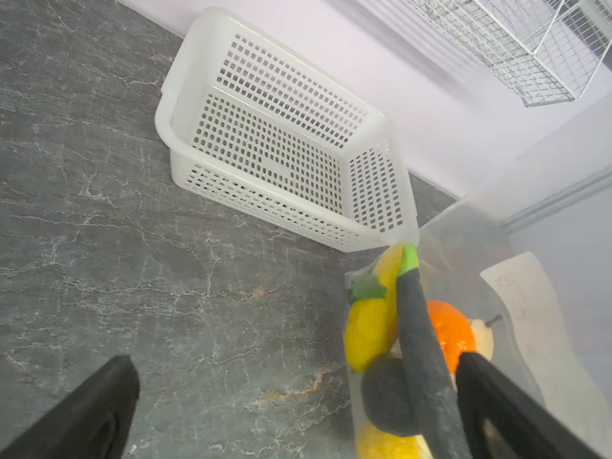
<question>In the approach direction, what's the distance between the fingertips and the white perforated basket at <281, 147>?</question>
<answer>Roughly 0.439 meters ahead of the tips.</answer>
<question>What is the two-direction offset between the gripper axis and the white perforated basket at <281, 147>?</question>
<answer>Move the gripper 0.006 meters left and 0.087 meters down.</answer>
